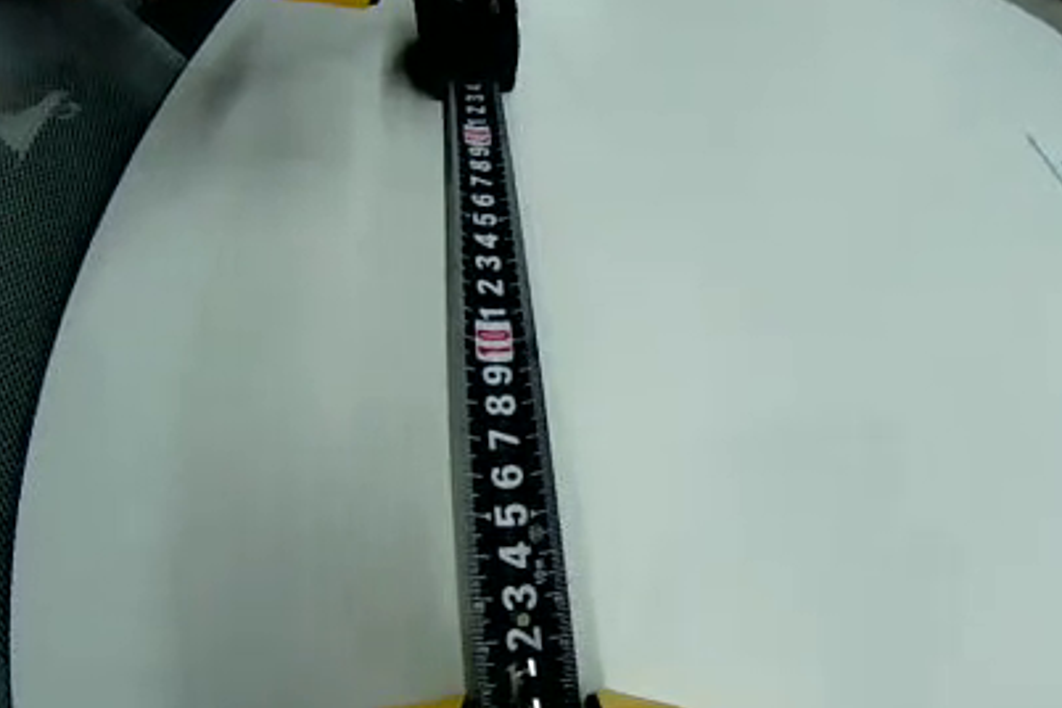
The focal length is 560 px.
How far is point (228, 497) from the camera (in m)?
0.153
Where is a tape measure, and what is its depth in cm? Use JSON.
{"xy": [516, 614], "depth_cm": 12.0}
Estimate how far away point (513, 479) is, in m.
0.136
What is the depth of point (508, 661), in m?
0.116
